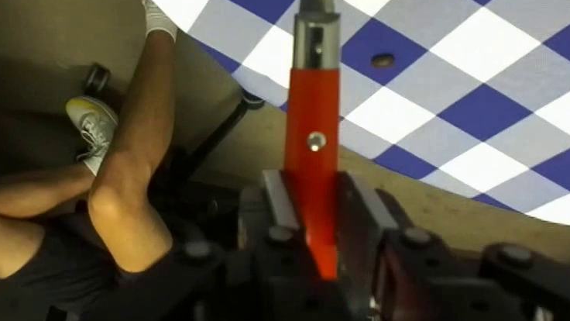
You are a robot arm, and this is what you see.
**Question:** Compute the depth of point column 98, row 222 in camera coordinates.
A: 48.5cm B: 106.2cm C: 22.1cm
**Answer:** B

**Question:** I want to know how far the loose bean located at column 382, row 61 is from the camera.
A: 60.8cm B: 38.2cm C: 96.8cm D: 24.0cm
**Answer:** B

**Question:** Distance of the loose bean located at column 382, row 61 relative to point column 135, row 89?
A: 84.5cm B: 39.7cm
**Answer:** A

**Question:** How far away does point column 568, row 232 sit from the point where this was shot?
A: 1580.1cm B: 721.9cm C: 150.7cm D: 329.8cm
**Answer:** C

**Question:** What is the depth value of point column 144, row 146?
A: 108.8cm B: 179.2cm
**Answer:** A

